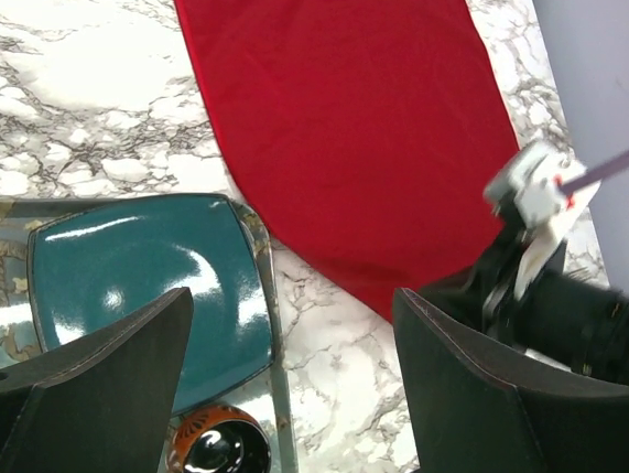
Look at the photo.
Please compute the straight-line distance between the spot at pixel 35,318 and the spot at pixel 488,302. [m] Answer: 0.33
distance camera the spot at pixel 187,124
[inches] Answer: 17
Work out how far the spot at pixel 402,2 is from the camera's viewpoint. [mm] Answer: 621
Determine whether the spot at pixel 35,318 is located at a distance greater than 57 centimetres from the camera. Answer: No.
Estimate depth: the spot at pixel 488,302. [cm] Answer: 27
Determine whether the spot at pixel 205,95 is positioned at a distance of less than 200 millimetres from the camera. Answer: No.
